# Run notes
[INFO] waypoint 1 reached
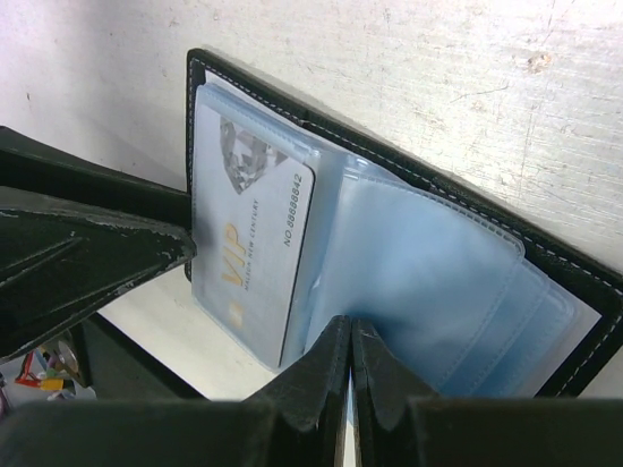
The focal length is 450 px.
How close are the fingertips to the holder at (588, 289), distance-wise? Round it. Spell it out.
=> Seven centimetres.
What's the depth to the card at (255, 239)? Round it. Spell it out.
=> Fifteen centimetres.
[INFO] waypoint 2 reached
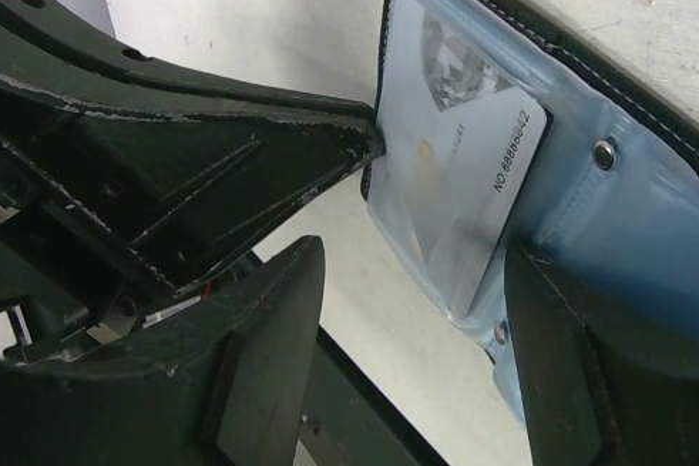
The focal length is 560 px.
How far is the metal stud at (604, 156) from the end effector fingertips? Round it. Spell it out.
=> Six centimetres.
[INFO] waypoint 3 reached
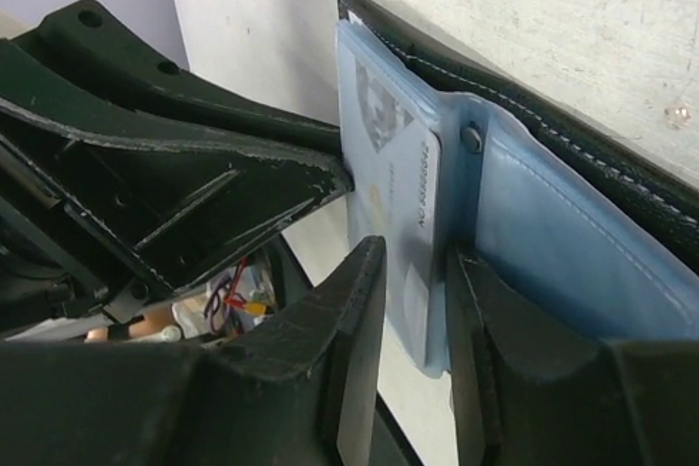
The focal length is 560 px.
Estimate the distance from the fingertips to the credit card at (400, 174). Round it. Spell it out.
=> Two centimetres.
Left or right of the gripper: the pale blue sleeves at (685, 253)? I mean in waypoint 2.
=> Right.
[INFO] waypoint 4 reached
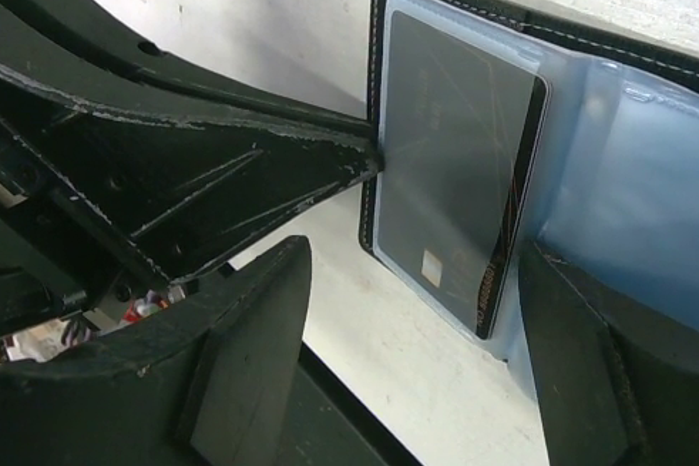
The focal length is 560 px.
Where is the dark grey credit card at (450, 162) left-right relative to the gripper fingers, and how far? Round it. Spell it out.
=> Right: one centimetre.
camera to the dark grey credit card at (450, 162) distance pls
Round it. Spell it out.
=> Sixteen centimetres.
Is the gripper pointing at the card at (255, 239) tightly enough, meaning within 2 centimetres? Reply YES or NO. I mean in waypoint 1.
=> NO.
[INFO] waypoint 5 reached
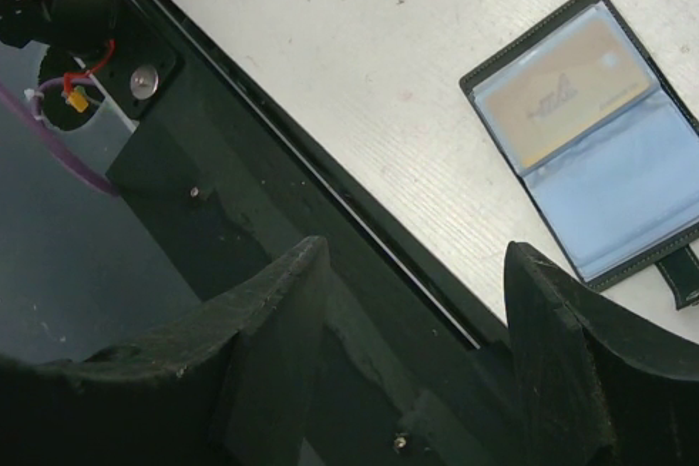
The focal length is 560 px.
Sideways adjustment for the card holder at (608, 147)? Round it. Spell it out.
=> Right: eleven centimetres.
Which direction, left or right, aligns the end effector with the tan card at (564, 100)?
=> Right.
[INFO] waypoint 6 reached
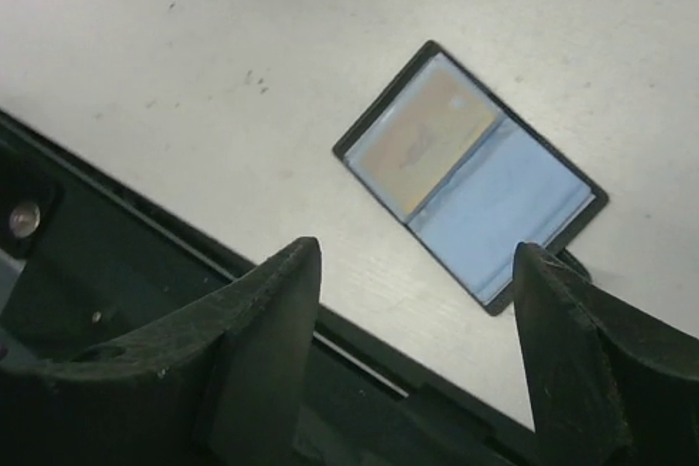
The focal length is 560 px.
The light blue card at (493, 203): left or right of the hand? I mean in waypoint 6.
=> Right.
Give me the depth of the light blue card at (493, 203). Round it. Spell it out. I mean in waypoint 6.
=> Thirty-five centimetres.
